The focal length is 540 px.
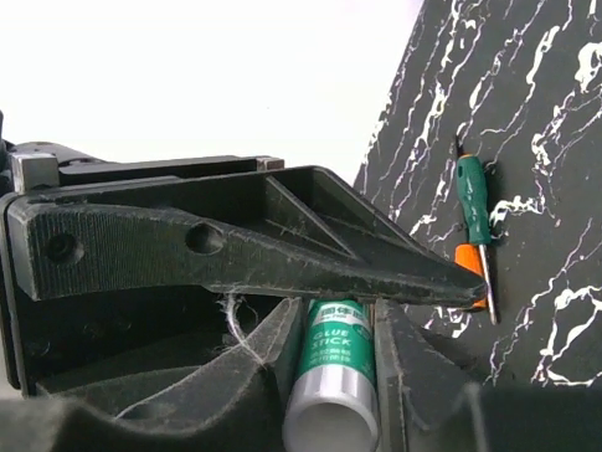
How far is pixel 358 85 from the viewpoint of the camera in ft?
2.316

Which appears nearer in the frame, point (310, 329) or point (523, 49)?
point (310, 329)

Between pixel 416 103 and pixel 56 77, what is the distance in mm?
385

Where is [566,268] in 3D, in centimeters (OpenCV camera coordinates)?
(21.9, 3.5, 41.8)

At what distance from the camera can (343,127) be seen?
2.409 feet

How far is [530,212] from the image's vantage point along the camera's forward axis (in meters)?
0.457

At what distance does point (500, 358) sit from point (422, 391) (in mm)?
439

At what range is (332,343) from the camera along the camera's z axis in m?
0.125

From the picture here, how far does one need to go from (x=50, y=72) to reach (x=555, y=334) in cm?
55.1

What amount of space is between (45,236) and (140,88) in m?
0.526

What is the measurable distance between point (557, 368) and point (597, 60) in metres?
0.252

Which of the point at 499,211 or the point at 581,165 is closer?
the point at 581,165

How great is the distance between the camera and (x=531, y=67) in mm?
468

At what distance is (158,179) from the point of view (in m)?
0.165

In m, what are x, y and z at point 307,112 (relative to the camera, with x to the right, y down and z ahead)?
(0.011, -0.146, 0.705)

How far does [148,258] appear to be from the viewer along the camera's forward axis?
14.5 cm

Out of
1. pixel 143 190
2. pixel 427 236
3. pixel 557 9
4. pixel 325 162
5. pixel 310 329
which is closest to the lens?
pixel 310 329

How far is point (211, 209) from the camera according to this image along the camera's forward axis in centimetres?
17.0

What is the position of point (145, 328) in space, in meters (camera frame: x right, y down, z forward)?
(-0.047, 0.032, 0.170)

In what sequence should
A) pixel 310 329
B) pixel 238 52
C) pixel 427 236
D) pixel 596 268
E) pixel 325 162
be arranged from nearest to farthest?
pixel 310 329
pixel 596 268
pixel 427 236
pixel 238 52
pixel 325 162

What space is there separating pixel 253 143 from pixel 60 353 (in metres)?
0.567

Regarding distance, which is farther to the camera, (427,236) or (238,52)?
(238,52)

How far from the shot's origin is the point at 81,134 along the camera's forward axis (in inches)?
24.82
